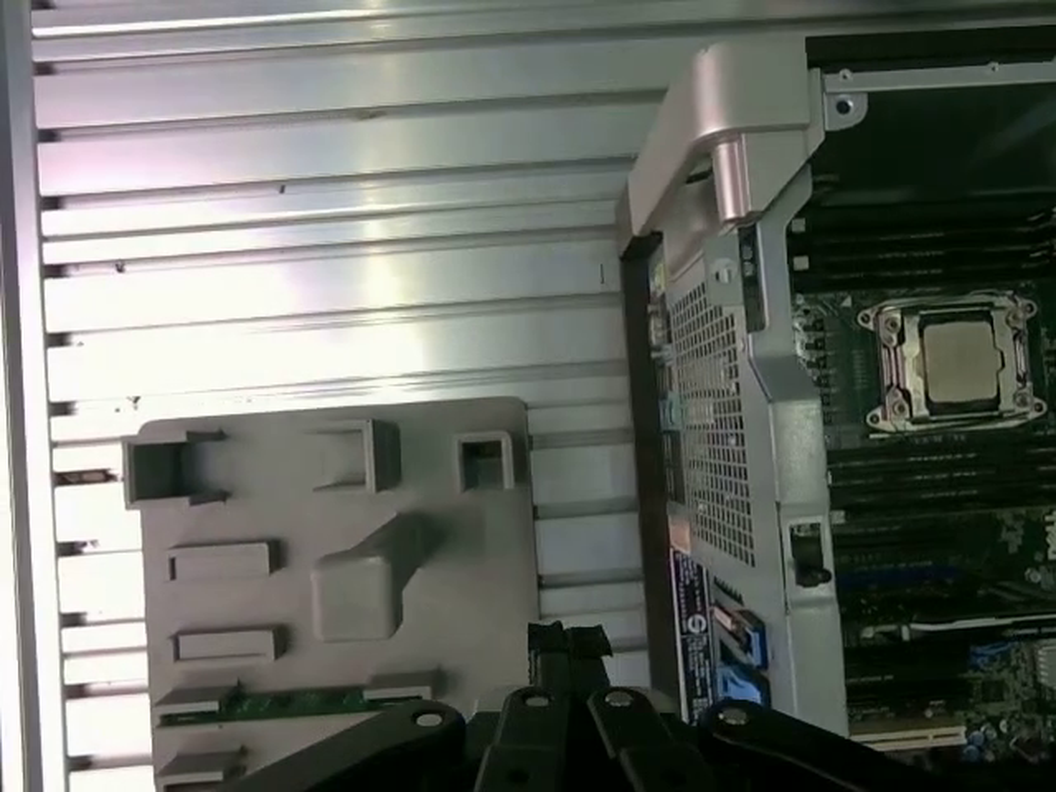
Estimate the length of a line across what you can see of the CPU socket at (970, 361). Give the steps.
True size ≈ 8.3 cm
Endpoints: (882, 369), (1028, 357)
Apparent size = √((1028 - 882)² + (369 - 357)²) = 146 px
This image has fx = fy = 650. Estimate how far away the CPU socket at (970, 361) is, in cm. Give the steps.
Depth = focal length · true size / apparent size = 650 · 8.3 / 146 = 37.0 cm
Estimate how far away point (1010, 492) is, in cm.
35.9
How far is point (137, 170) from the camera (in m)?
0.373
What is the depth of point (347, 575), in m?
0.225
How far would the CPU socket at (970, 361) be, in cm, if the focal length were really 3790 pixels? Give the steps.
Depth = focal length · true size / apparent size = 3790 · 8.3 / 146 = 215.5 cm
